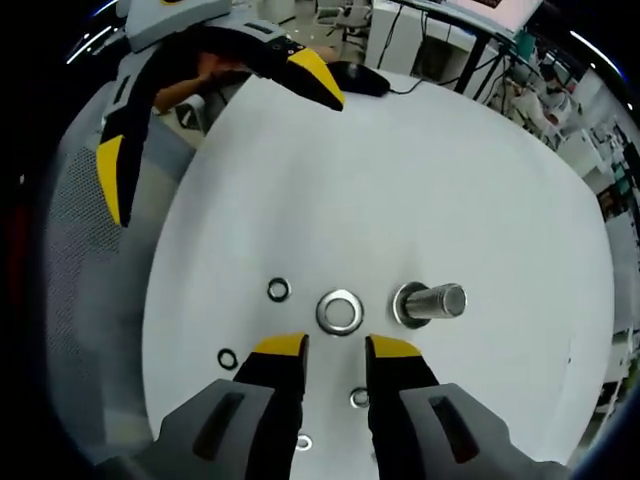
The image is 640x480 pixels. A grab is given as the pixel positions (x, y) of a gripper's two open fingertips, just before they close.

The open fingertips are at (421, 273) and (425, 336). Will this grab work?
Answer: Yes

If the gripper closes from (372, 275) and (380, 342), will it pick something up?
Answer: No

